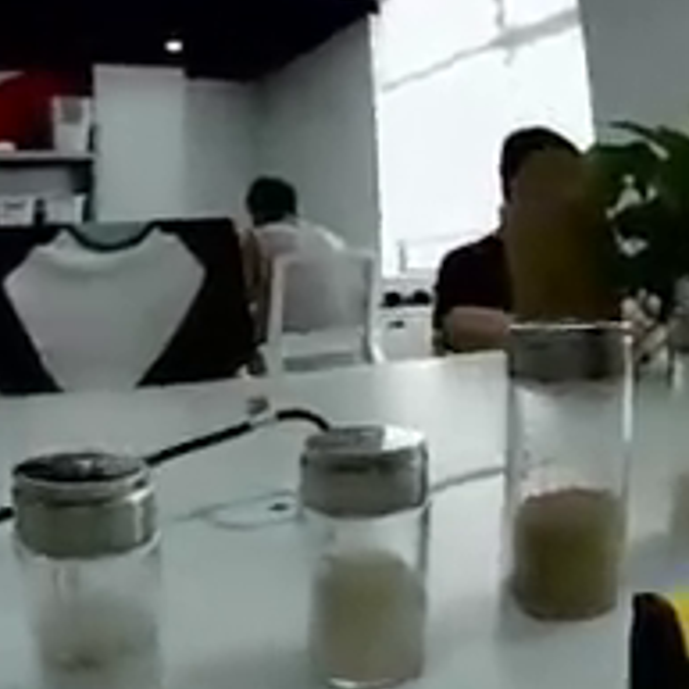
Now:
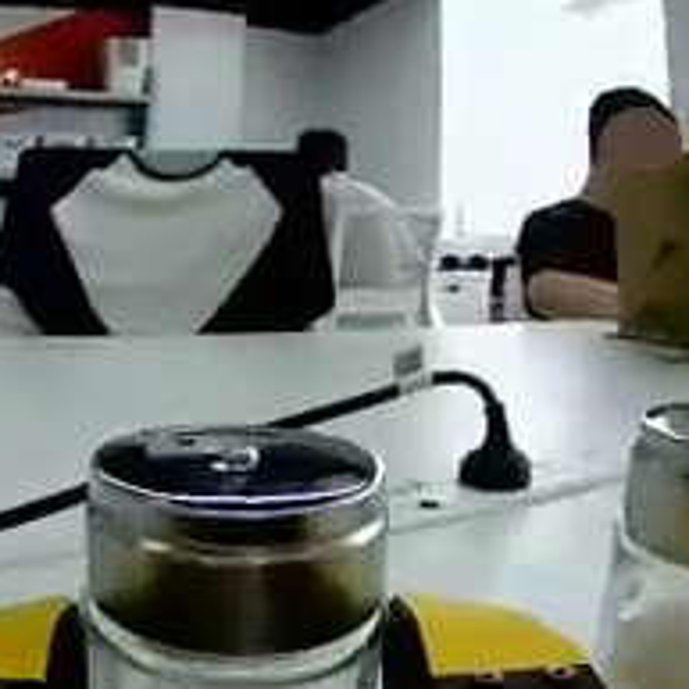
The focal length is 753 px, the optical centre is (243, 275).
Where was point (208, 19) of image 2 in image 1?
[148, 74]
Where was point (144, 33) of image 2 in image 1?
[86, 92]
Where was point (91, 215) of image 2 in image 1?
[38, 286]
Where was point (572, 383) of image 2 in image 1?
[449, 409]
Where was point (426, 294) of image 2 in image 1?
[368, 332]
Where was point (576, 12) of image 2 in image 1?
[500, 48]
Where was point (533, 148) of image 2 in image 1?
[466, 182]
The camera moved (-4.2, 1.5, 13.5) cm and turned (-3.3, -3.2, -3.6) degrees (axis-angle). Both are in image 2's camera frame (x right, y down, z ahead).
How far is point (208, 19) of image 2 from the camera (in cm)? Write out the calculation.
Match in image 1: (148, 74)
Lens distortion: too large to triangulate
Depth ≈ 509.3 cm
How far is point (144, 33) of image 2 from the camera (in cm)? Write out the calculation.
Match in image 1: (86, 92)
Lens distortion: too large to triangulate
Depth ≈ 507.3 cm
